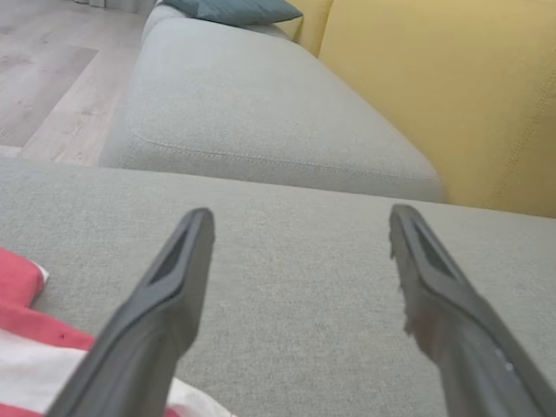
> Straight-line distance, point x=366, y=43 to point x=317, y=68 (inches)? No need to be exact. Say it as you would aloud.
six inches
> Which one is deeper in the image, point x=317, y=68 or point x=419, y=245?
point x=317, y=68
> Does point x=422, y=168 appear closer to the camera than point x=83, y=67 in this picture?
yes
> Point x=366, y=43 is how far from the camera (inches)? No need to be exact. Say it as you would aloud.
forty-nine inches
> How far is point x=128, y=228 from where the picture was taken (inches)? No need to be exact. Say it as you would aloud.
fourteen inches
